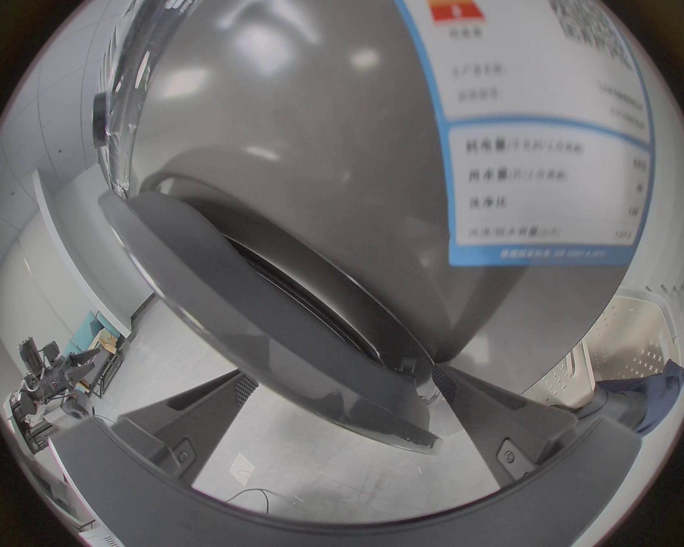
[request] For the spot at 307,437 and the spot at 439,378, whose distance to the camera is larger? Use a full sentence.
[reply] In terms of distance to the camera, between the spot at 307,437 and the spot at 439,378 the larger belongs to the spot at 307,437.
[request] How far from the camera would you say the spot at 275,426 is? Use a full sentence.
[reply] Relative to the camera, the spot at 275,426 sits at a depth of 53.0 cm.
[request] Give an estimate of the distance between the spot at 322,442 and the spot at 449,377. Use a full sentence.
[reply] The spot at 322,442 and the spot at 449,377 are 61.7 cm apart.
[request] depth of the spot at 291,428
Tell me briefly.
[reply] The depth of the spot at 291,428 is 51.4 cm.
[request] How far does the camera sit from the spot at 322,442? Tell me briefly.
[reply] The spot at 322,442 sits 45.4 cm from the camera.
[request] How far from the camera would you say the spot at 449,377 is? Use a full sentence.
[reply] From where the picture was taken, the spot at 449,377 is about 8.1 cm away.
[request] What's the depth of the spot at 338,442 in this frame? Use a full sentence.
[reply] The spot at 338,442 has a depth from the camera of 44.2 cm.
